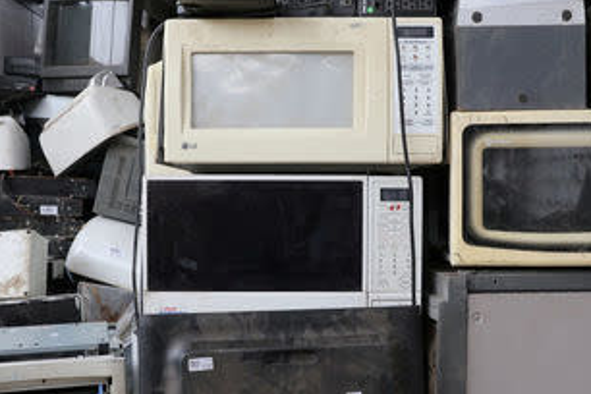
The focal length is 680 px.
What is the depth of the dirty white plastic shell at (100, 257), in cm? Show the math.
Edges: (100, 216), (101, 283)
Actual size ≈ 20.9 cm
Apparent size = sqrt((101 - 100)^2 + (283 - 216)^2) = 67 px
Depth = focal length * actual size / apparent size = 680 * 20.9 / 67 = 212.1 cm
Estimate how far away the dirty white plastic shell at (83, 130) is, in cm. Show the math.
Edges: (41, 151), (133, 94)
Actual size ≈ 35.0 cm
Apparent size = sqrt((133 - 41)^2 + (151 - 94)^2) = 108 px
Depth = focal length * actual size / apparent size = 680 * 35.0 / 108 = 220.4 cm
